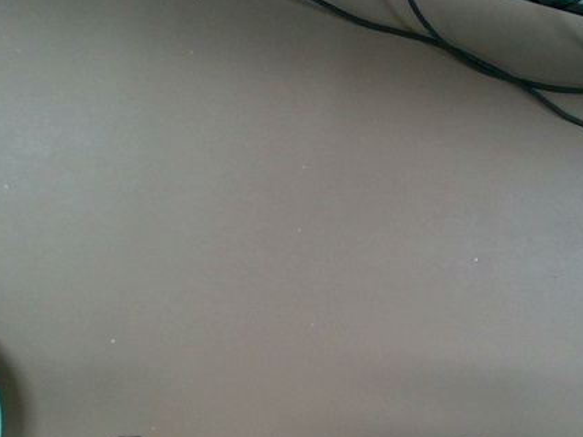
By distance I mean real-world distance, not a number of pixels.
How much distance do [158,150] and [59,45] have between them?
116 millimetres

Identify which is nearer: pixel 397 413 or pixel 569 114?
pixel 397 413

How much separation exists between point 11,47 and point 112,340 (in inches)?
9.95

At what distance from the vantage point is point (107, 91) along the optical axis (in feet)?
1.513

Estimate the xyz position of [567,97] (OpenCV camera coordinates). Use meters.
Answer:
(0.255, -0.112, 0.477)

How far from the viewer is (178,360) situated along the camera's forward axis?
0.444 meters

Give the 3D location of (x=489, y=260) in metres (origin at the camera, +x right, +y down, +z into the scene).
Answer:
(0.178, 0.038, 0.460)

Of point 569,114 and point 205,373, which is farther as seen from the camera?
point 569,114

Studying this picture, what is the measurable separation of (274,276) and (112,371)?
0.155m

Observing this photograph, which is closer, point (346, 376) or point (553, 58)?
point (346, 376)

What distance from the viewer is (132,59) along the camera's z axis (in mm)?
464

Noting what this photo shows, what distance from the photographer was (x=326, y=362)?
0.448 m

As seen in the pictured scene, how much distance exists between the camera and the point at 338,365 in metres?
0.448

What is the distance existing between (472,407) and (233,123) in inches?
12.80

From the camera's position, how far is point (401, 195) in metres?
0.462

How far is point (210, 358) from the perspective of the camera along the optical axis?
445mm

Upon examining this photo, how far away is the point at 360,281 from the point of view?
1.491ft

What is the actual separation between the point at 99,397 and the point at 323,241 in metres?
0.227

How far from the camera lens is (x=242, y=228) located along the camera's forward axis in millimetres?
455

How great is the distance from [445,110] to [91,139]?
30.4 centimetres

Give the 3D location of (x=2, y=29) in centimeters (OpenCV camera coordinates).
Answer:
(-23.4, -15.2, 46.2)
